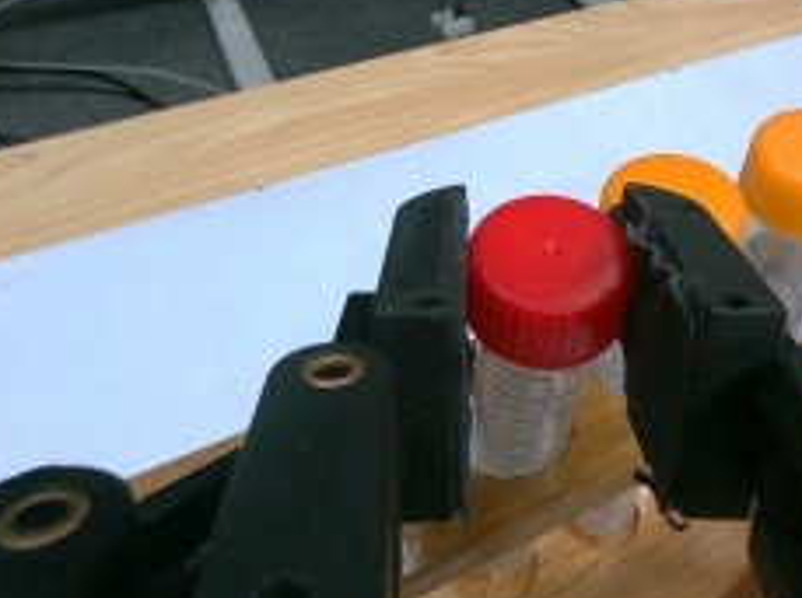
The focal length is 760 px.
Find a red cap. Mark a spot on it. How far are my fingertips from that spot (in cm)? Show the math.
Where the fingertips would meet: at (537, 279), depth ~ 11.4 cm
Red cap: at (548, 250), depth ~ 8.8 cm
Ahead = object depth - fingertip depth = 8.8 - 11.4 = -2.6 cm
Right of the fingertips ~ -0.1 cm
Down from the fingertips ~ -0.5 cm
Total distance = sqrt(ahead**2 + right**2 + down**2) = sqrt((-2.6)**2 + (-0.1)**2 + (-0.5)**2) = 2.6 cm
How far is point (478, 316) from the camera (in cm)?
8.7
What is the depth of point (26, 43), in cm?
152.1
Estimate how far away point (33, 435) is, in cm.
21.8
